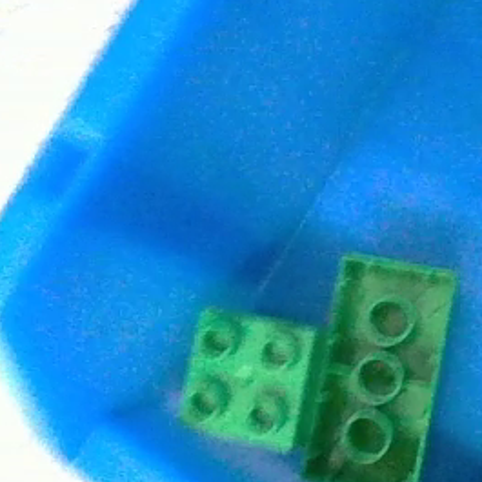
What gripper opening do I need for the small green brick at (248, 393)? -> about 3.2 cm
